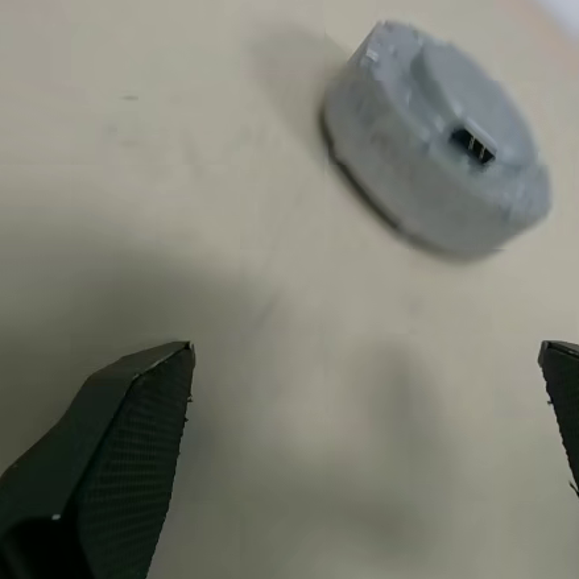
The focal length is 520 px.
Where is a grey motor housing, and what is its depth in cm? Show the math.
Position in the image: (425, 131)
Endpoints: (354, 54), (517, 232)
Apparent size = √((517 - 354)² + (232 - 54)²) = 241 px
Real size ≈ 8.1 cm
Depth = focal length × real size / apparent size = 520 × 8.1 / 241 = 17.5 cm
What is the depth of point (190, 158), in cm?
14.7
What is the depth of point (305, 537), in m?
0.11
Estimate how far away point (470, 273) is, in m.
0.20
